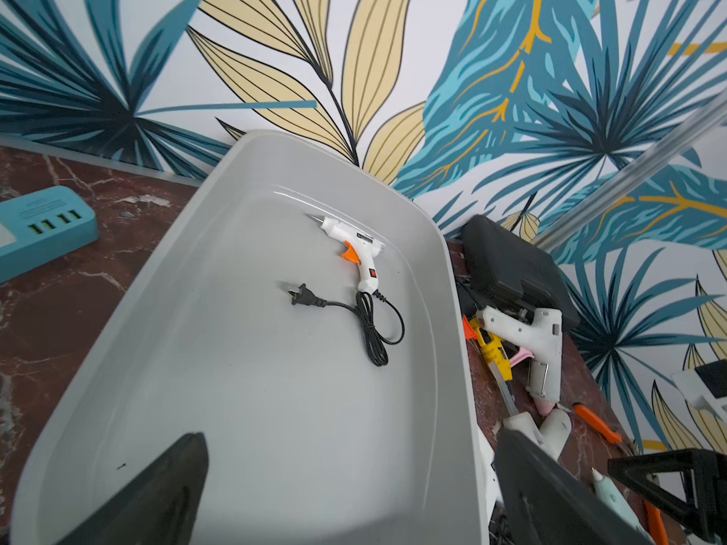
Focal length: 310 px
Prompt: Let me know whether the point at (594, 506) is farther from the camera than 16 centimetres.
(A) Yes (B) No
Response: B

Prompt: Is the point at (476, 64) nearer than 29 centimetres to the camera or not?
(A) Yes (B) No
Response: B

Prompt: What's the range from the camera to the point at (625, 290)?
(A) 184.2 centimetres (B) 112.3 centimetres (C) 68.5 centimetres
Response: C

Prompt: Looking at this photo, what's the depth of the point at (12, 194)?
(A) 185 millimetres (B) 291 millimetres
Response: B

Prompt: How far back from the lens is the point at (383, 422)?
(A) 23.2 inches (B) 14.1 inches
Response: B

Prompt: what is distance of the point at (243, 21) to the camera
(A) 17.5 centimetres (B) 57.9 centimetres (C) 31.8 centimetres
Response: C

